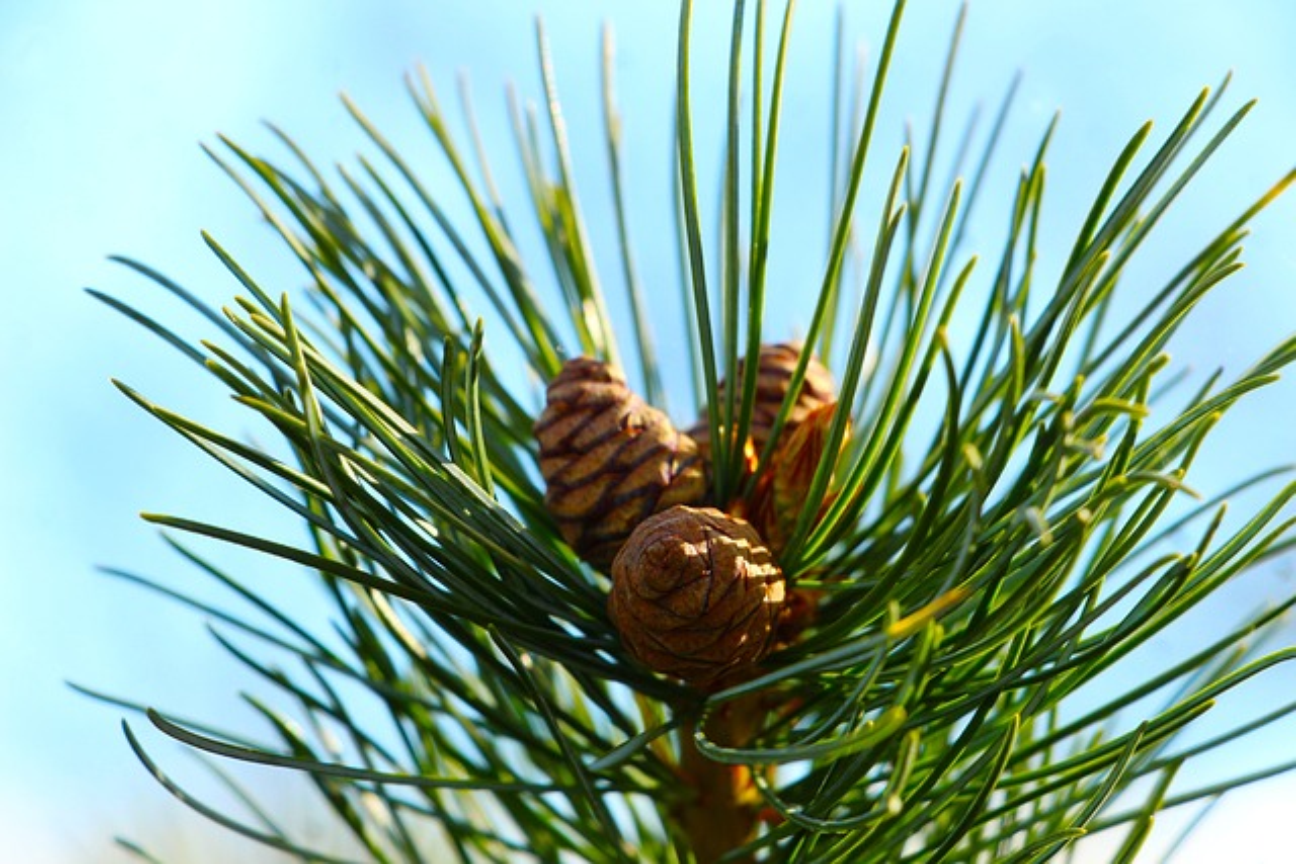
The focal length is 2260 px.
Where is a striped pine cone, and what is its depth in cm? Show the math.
Pixel: (610, 460)
Edge pixels: (576, 359), (632, 529)
Apparent span = sqrt((632 - 576)^2 + (529 - 359)^2) = 179 px
Physical span ≈ 4.6 cm
Depth = focal length * physical span / apparent span = 2260 * 4.6 / 179 = 58.1 cm
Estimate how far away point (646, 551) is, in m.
0.535
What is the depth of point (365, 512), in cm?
52.6
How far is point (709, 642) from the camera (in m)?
0.543
